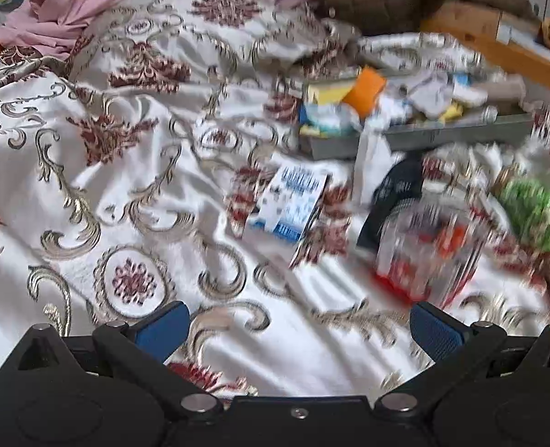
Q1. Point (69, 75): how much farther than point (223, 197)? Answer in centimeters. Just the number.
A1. 21.5

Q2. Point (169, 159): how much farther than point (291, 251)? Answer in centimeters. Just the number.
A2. 8.6

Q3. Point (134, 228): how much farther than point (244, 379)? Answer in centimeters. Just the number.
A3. 10.3

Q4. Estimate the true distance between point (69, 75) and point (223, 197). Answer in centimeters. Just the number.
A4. 52.0

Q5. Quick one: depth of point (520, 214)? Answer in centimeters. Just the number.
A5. 33.4

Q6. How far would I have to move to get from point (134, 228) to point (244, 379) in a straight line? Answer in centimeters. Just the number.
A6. 17.6

